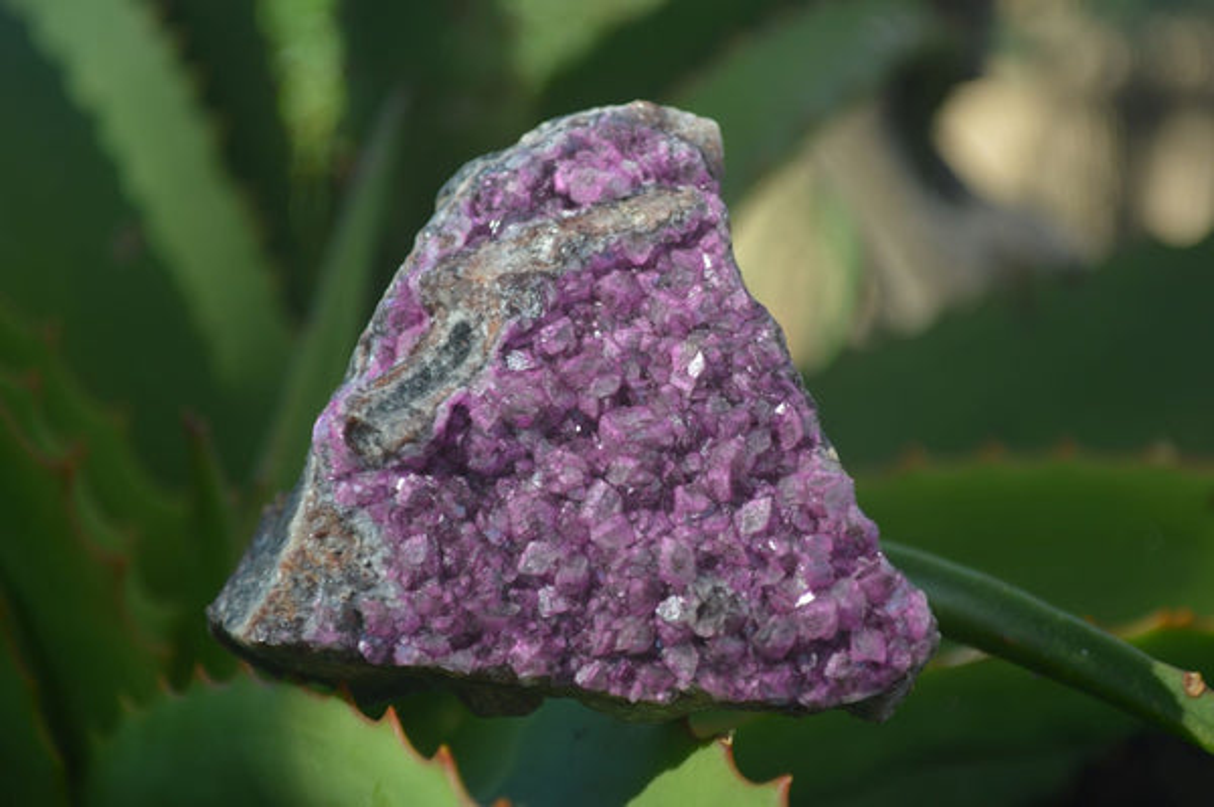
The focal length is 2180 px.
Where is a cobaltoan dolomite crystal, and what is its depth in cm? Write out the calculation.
Location: (579, 462)
Edges: (379, 316), (901, 692)
Size in pixels = sqrt((901 - 379)^2 + (692 - 316)^2) = 643 px
True size: about 5.3 cm
Distance = focal length * true size / size in pixels = 2180 * 5.3 / 643 = 18.0 cm
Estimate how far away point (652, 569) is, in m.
0.178
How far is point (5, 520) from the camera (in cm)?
21.6
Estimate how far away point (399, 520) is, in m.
0.178
